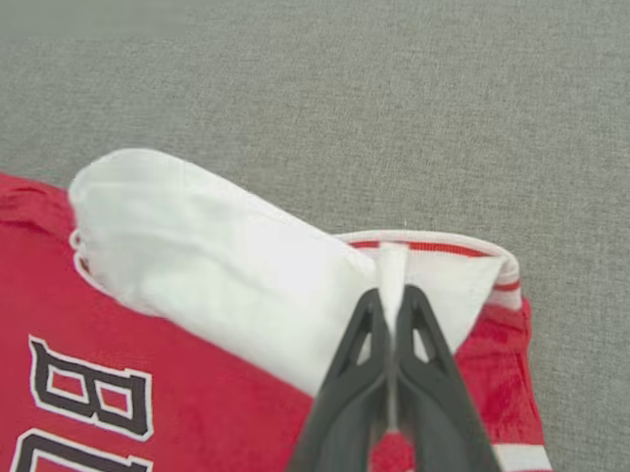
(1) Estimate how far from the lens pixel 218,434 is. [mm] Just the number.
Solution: 185
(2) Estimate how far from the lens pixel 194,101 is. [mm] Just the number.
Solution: 269
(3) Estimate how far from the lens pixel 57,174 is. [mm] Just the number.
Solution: 265
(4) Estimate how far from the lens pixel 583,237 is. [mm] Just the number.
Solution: 187
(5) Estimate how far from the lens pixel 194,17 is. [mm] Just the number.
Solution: 311
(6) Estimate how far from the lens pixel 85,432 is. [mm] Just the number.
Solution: 198
